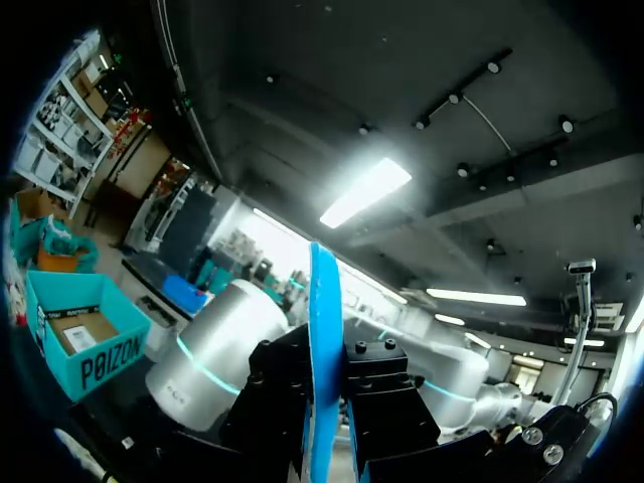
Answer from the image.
<question>which of the spot at (147,232) and the spot at (253,95) does the camera see from farther away
Reply in plain English.</question>
<answer>I'd go with the spot at (147,232).</answer>
<question>Is the spot at (407,163) less than 5 m from the camera?</question>
<answer>yes</answer>
<question>Tell me which of the spot at (175,285) and the spot at (261,90) is more distant from the lens. Reply in plain English.</question>
<answer>The spot at (261,90) is further away.</answer>
<question>From this vantage point, how far off is the spot at (345,250)? Reply in plain English.</question>
<answer>It's 4.71 m away.</answer>
<question>How far is the spot at (261,90) to the spot at (147,232)? Reply in plain English.</question>
<answer>They're about 3.38 m apart.</answer>
<question>Give me the range from the camera to the spot at (256,130). Reply in plain English.</question>
<answer>Approximately 2.89 m.</answer>
<question>How far is the spot at (175,285) away from the spot at (256,130)? Reply in plain English.</question>
<answer>Somewhere around 2.68 m.</answer>
